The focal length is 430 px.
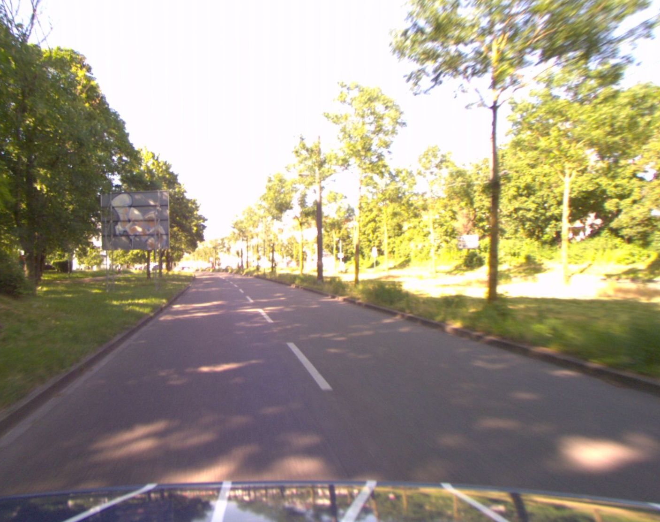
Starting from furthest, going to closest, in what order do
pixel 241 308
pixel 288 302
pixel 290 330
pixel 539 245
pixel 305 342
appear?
pixel 539 245 → pixel 288 302 → pixel 241 308 → pixel 290 330 → pixel 305 342

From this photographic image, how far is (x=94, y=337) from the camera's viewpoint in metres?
7.25

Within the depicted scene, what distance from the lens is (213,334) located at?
9686 millimetres

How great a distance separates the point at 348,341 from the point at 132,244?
15.3 m

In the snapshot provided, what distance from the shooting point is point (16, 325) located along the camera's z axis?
6957mm

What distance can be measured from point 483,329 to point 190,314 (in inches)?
347

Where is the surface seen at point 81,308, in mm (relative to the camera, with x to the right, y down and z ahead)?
(-7309, 1396, 11188)

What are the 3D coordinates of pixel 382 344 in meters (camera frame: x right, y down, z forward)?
(0.87, 1.62, 8.70)

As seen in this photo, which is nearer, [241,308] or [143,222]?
[241,308]

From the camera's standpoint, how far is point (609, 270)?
32438 millimetres

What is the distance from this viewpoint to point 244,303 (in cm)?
1671

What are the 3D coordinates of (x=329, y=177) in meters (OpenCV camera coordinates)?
(-0.27, -3.46, 18.30)

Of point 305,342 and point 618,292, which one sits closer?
point 305,342

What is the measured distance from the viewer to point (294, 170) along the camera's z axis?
2968 centimetres

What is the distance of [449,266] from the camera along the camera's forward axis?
5030 centimetres

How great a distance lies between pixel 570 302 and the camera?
15.3m

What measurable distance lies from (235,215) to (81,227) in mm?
47461

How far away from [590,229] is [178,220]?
33.7 m

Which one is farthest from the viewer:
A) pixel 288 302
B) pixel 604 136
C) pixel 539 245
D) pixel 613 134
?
pixel 539 245

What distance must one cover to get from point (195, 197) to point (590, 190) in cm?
4099

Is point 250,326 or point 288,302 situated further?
point 288,302

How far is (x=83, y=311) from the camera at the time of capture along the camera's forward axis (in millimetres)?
10686

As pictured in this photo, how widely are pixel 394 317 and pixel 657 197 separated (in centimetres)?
2490
